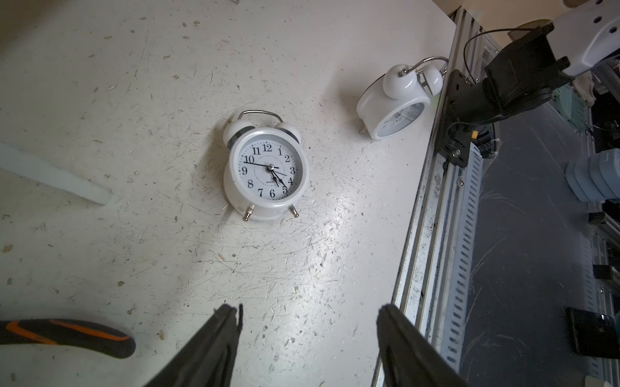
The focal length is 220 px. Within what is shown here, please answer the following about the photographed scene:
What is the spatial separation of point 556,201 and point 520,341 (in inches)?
12.80

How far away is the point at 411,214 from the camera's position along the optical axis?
329 mm

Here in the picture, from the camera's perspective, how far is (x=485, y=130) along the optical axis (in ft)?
1.415

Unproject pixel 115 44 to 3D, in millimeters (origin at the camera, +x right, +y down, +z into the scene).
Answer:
(-201, -146, 225)

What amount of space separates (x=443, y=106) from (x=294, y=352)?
0.443m

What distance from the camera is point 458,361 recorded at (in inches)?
11.51

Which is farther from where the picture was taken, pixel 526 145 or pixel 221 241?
pixel 526 145

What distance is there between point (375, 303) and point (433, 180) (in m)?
0.210

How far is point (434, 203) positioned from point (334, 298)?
0.217 metres

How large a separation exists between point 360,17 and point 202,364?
0.470 m

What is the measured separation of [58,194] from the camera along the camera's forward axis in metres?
0.185

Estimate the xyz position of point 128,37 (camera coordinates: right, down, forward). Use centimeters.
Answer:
(-19.3, -15.7, 23.1)

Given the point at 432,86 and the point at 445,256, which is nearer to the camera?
the point at 432,86

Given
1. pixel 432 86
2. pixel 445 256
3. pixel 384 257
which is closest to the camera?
pixel 432 86

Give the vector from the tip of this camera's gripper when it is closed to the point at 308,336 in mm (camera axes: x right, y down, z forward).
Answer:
(0, 95, 139)

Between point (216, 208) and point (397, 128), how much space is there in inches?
10.31

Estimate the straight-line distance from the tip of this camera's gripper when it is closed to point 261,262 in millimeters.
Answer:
147

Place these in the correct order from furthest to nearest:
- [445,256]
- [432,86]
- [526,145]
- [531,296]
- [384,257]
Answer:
[526,145] → [531,296] → [445,256] → [384,257] → [432,86]

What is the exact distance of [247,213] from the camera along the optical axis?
20.6 cm

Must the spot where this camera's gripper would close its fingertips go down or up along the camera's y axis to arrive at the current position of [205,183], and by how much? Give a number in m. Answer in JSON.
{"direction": "up", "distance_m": 0.060}

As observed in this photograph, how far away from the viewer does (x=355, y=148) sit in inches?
12.23

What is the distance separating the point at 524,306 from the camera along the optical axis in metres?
0.365

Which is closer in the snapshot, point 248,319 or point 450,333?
point 248,319

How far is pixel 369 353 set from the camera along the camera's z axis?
0.255 metres

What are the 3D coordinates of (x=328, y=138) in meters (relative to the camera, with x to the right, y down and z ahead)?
(0.028, -0.071, 0.298)

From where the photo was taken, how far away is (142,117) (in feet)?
0.721

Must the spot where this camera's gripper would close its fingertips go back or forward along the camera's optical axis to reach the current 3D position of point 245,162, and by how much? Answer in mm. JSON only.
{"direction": "forward", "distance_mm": 110}
